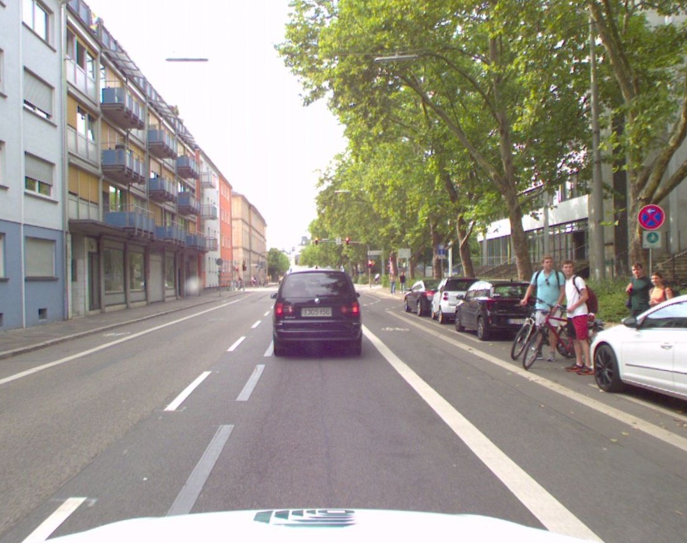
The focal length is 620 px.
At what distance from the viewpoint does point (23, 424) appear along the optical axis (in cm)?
652

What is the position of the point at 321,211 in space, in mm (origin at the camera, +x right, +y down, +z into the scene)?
(-2703, -6092, 64104)

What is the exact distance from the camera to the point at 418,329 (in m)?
18.5

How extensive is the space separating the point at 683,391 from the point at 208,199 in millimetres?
53277

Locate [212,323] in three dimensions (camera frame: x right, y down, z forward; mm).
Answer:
(-4770, 1826, 21644)

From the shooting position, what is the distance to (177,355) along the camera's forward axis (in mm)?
12624

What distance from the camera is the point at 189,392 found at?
824 cm

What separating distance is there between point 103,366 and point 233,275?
62.7m

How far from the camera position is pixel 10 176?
18.4m

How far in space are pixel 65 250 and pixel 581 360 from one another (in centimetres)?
1857

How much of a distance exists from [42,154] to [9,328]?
6271mm

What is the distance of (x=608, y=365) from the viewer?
8805mm

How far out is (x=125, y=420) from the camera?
667 centimetres

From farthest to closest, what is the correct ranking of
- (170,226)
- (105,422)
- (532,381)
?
(170,226) → (532,381) → (105,422)

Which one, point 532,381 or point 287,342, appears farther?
point 287,342

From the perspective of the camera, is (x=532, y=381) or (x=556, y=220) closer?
(x=532, y=381)

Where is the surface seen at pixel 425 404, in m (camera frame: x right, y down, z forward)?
(0.92, 1.56, 7.48)

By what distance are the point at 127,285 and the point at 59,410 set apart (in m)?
24.8

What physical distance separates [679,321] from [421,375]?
12.0 feet

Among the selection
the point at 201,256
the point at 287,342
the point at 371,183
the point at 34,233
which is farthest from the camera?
the point at 201,256

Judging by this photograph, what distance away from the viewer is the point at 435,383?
906cm

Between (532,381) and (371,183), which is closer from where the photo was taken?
(532,381)

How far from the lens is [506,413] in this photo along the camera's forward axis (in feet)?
23.3
